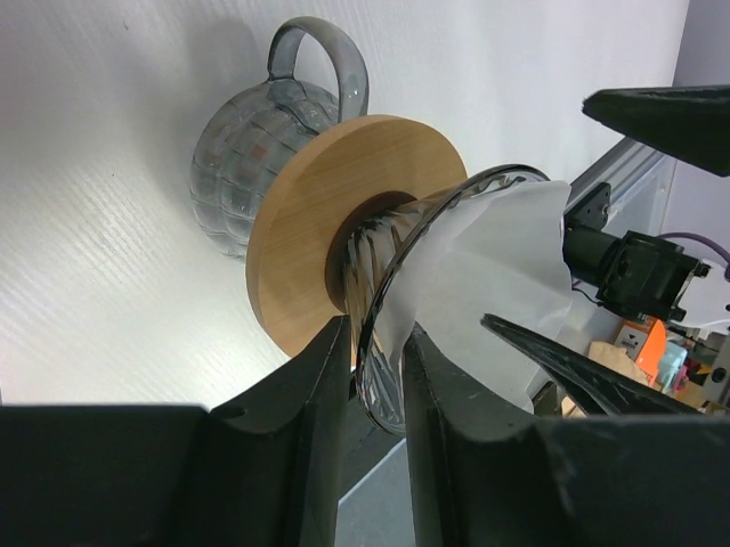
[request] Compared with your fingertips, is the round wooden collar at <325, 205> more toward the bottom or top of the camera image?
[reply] Top.
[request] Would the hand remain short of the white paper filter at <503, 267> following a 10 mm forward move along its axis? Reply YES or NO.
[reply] YES.
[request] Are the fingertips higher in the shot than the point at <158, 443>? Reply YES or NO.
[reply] YES.
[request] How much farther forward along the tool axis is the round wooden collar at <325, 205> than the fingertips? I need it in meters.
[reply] About 0.039 m.
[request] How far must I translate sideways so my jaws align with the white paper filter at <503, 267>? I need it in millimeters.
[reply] 47 mm to the right.
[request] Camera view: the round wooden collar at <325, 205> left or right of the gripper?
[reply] Left.
